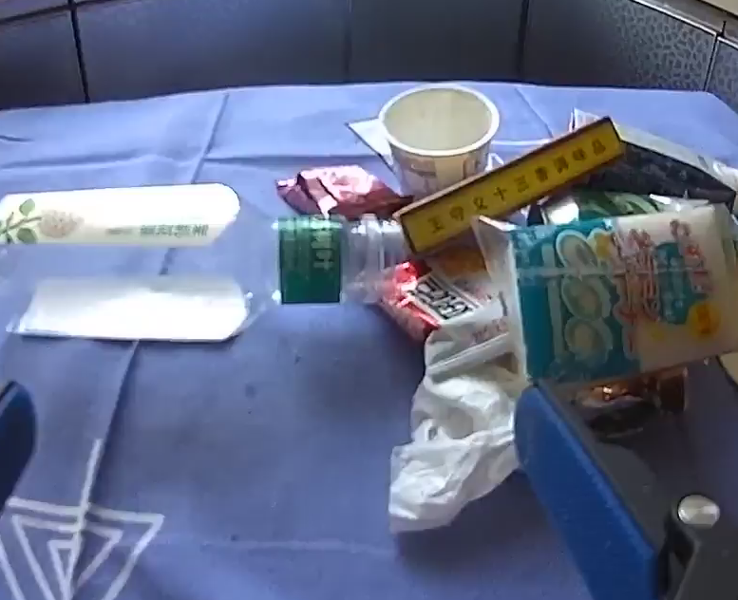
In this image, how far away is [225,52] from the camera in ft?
2.333

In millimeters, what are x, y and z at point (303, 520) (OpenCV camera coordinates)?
(-23, 86, 216)

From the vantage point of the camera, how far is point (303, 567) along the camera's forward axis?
0.203 metres

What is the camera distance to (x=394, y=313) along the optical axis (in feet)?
0.897

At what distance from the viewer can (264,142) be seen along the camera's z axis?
0.407m

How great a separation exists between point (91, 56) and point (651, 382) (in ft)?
2.240

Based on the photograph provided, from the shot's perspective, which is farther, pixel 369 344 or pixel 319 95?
pixel 319 95

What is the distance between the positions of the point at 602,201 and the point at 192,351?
0.214 m

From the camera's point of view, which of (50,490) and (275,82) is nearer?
(50,490)

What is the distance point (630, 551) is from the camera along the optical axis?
0.075 meters

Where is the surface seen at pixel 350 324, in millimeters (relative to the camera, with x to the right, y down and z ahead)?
(-9, 12, 287)

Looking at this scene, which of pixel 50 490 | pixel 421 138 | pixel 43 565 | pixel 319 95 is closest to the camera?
pixel 43 565

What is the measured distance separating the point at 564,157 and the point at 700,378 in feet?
0.448

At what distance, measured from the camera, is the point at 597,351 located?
20.6 cm

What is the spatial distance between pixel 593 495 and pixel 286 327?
0.211m

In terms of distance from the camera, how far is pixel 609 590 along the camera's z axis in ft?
0.259

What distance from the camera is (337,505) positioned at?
222 mm

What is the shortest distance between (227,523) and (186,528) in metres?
0.016

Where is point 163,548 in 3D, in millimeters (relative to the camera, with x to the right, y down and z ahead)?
(-74, 97, 201)

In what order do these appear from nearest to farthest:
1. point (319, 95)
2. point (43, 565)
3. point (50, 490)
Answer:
point (43, 565), point (50, 490), point (319, 95)

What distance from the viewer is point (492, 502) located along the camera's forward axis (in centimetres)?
22.7

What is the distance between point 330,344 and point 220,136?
213mm

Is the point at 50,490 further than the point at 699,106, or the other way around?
the point at 699,106
